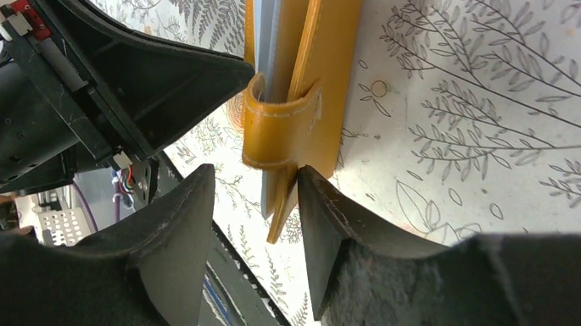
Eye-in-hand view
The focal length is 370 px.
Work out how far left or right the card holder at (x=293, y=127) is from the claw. right by 13 mm
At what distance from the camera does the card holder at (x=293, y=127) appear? 131 mm
